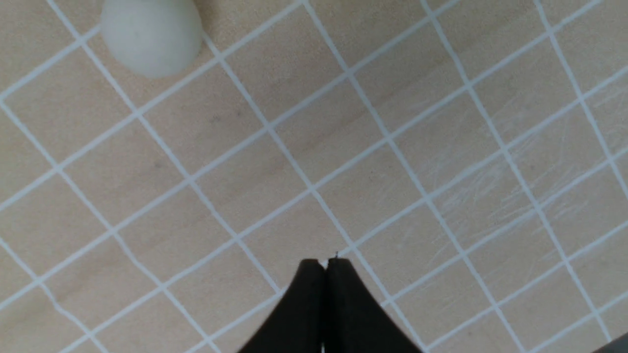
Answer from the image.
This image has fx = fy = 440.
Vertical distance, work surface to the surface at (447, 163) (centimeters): 0.0
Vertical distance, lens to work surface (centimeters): 21.8
